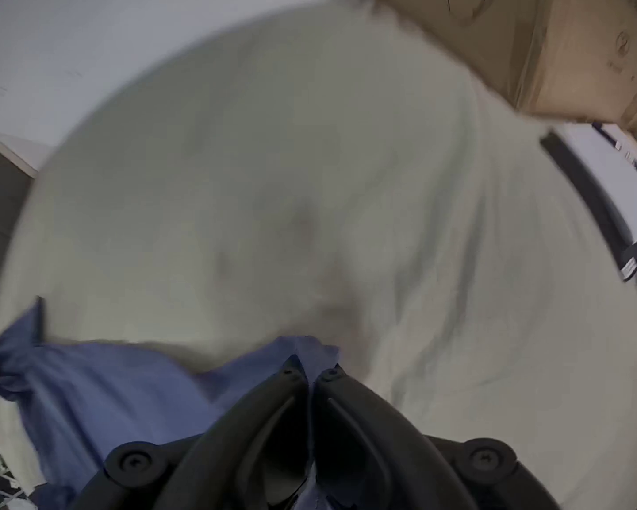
In this image, the depth of pixel (282, 66) is roughly 29 cm.
The z-distance from the camera to pixel (319, 270) is 17 cm.
Relative to the camera, pixel (228, 151) sits at a depth of 23 cm.
The camera is separated from pixel (160, 247) by 21 cm.
Pixel (477, 260) and pixel (197, 226) sit about 22 cm from each other.
Straight-line distance, pixel (282, 66) to pixel (228, 151): 18 cm.
In this image, the depth of pixel (197, 226) is roughly 20 cm.
